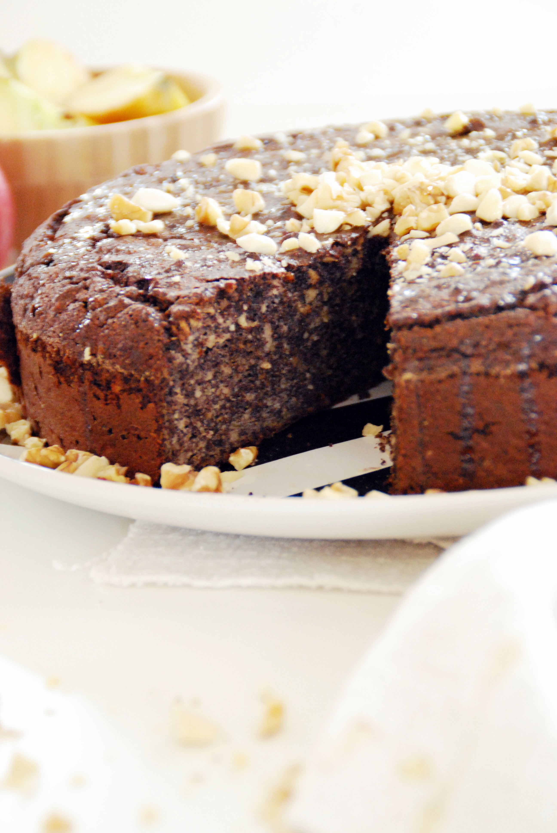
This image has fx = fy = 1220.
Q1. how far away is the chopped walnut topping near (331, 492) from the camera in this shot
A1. 47 centimeters

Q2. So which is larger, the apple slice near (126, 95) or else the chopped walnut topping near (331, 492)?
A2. The apple slice

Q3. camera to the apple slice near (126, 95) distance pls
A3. 78 centimeters

